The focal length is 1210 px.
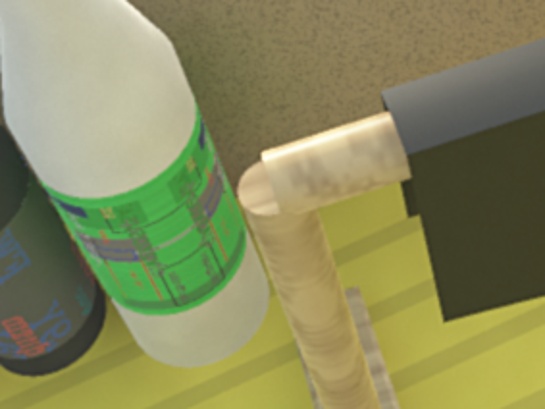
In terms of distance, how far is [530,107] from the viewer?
0.926ft

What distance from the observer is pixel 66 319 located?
483 millimetres

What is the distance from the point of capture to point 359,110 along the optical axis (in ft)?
1.608

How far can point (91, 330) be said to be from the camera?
0.501 metres

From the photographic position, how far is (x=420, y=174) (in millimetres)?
289

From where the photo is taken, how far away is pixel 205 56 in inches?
18.22

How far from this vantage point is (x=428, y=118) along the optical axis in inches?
11.24

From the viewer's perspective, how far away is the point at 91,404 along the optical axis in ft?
1.603

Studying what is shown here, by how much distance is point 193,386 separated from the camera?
1.585 feet

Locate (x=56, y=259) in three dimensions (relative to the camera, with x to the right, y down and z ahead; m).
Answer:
(-0.083, 0.021, 0.466)
